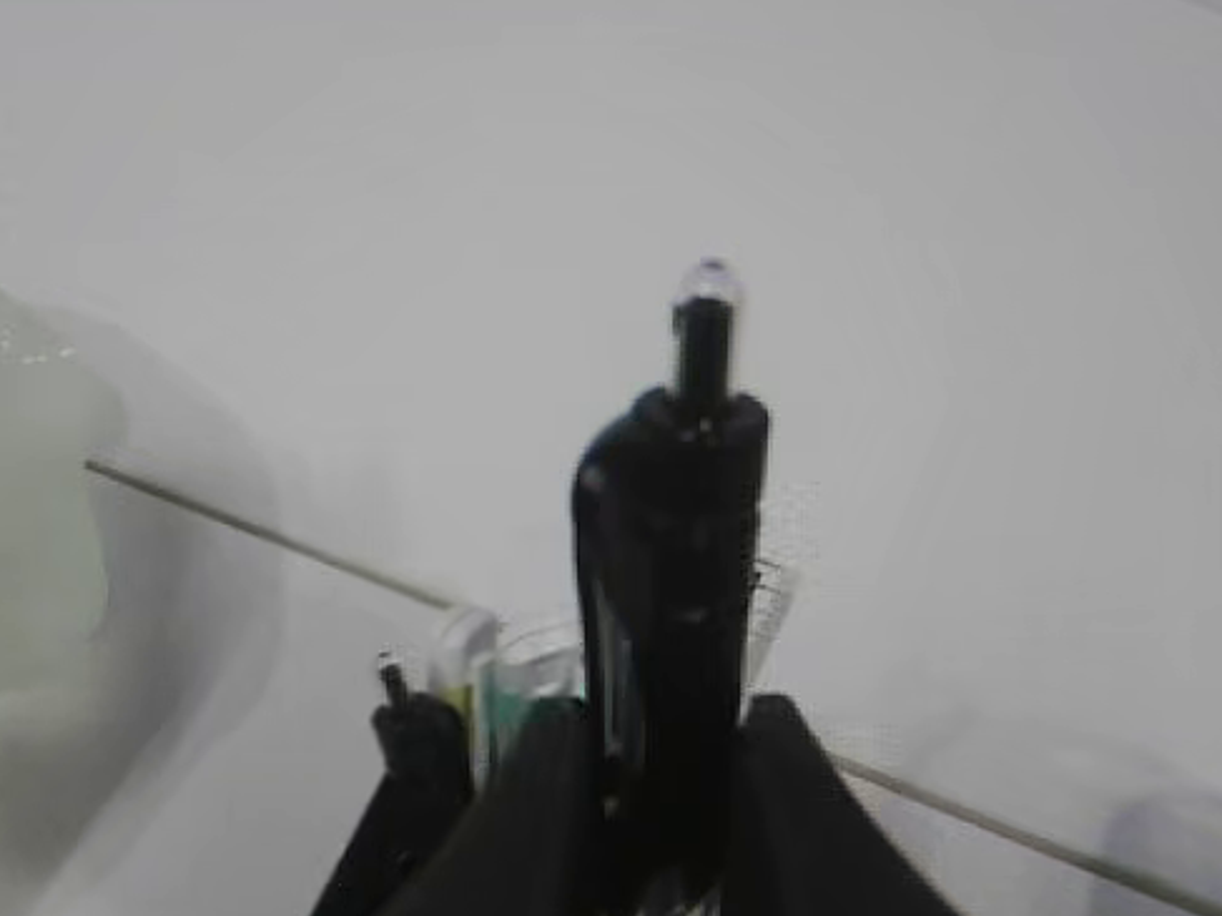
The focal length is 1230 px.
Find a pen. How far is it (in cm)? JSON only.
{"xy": [668, 483], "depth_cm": 9.6}
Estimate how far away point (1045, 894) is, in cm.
35.7
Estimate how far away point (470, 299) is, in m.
0.453
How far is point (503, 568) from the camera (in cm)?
38.5
